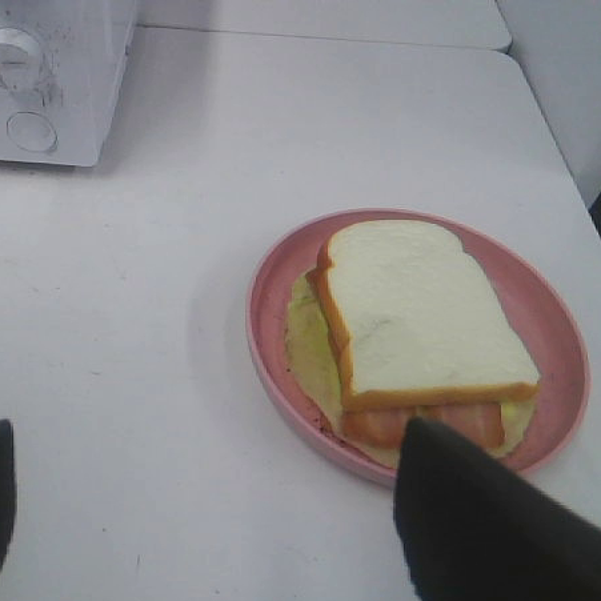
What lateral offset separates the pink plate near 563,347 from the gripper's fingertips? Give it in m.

0.227 m right.

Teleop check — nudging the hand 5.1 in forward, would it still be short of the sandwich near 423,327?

Yes.

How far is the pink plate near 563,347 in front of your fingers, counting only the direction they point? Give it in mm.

273 mm.

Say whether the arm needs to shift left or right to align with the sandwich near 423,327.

Right.

